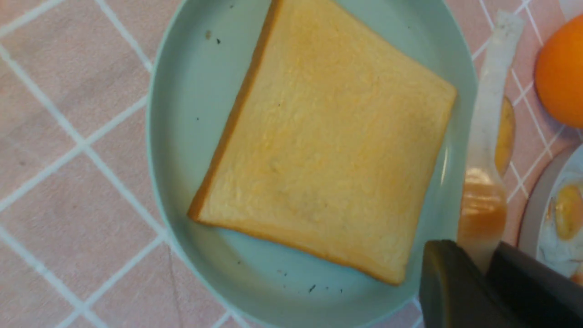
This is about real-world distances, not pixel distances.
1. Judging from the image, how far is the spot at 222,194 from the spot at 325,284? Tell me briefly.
They're about 7.9 cm apart.
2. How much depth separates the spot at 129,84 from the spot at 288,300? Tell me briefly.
2.9 cm.
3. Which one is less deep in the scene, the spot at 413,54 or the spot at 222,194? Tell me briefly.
The spot at 222,194.
